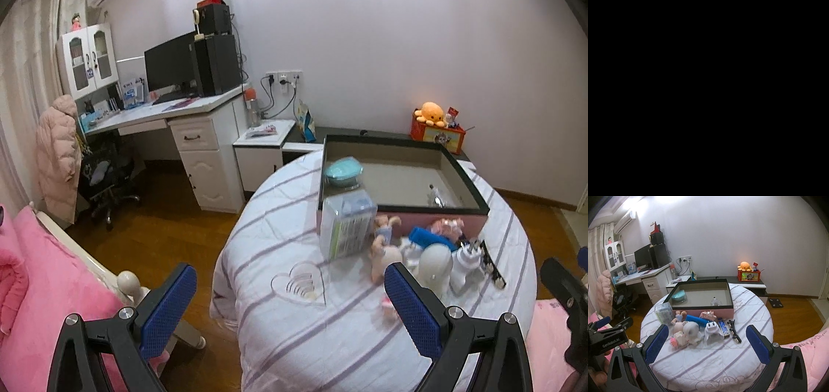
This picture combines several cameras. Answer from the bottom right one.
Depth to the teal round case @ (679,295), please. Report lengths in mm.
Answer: roughly 434 mm
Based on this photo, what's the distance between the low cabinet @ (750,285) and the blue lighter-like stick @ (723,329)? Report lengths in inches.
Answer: roughly 42.6 in
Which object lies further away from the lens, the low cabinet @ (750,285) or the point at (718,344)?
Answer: the low cabinet @ (750,285)
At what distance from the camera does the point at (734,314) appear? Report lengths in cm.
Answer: roughly 34.5 cm
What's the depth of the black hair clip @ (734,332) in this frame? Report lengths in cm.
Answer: roughly 26.4 cm
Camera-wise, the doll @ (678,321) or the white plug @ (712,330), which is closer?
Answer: the white plug
